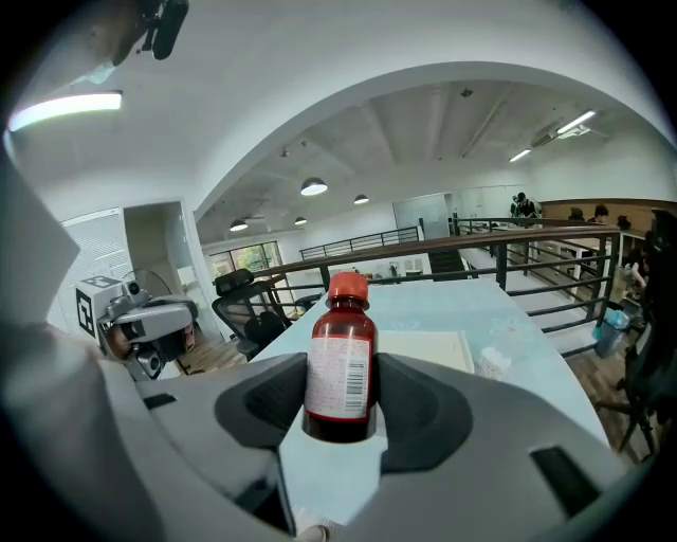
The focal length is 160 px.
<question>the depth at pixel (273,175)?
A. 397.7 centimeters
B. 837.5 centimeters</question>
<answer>A.</answer>
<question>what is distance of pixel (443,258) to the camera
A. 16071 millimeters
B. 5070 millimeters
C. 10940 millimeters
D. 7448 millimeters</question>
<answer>B.</answer>
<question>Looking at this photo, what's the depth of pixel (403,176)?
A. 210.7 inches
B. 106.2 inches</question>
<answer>A.</answer>
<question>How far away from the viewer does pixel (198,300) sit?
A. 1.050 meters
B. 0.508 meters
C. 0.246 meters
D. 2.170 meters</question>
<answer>D.</answer>
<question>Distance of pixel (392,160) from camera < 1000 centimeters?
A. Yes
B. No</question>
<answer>A.</answer>
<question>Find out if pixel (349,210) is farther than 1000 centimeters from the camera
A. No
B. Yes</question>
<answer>A.</answer>
